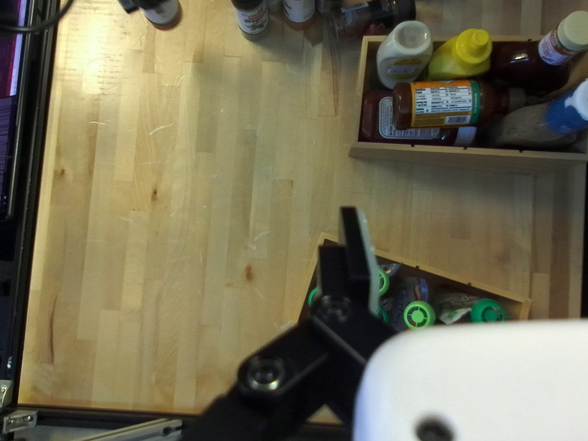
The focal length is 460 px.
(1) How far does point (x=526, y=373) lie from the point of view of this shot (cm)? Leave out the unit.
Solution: 7.8
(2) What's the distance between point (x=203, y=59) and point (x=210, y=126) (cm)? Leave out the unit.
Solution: 9.7
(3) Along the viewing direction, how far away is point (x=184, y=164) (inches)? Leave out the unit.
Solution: 25.6
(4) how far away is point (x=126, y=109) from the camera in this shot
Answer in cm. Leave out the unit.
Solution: 65.6
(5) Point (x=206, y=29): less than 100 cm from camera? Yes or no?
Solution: yes
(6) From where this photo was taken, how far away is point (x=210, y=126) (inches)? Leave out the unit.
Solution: 25.6
